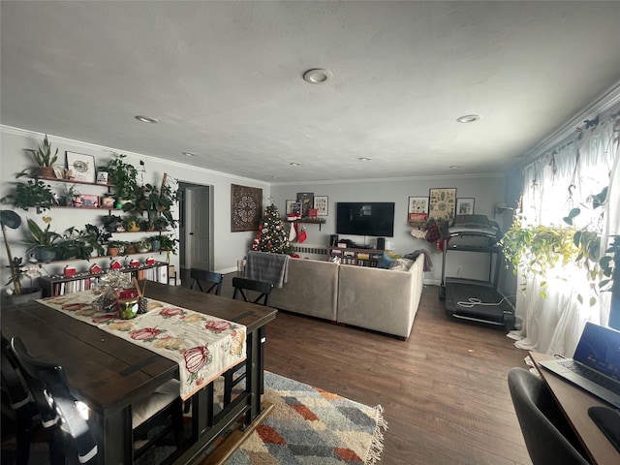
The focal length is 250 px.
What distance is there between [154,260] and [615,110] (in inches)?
222

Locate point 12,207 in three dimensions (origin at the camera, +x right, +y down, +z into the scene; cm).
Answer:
(-352, -29, 296)

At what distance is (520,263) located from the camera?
260cm

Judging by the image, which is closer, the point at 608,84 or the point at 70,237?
the point at 608,84

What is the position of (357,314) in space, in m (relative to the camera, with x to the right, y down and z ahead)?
(0.61, 1.04, 3.19)

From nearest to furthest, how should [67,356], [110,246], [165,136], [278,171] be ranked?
[67,356]
[165,136]
[110,246]
[278,171]

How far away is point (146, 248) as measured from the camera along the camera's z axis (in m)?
4.11

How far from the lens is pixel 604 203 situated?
1.73 meters

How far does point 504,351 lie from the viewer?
2.79 m

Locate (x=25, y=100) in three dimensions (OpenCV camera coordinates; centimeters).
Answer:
(-242, -112, 213)

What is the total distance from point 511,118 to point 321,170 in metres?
3.24

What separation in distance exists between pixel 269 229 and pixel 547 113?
5275 millimetres

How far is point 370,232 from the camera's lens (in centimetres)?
614

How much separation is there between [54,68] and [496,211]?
635 centimetres

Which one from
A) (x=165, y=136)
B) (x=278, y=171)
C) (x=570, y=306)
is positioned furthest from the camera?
(x=278, y=171)

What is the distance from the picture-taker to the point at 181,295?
2.02 metres

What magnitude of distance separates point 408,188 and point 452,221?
123 cm

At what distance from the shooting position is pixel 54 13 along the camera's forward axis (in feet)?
3.89

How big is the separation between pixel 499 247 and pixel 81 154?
6722 millimetres

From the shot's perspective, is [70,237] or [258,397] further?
[70,237]

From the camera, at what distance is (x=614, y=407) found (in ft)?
3.25

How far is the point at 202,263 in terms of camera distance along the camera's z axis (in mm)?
6020

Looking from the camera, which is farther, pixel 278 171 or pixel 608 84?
pixel 278 171
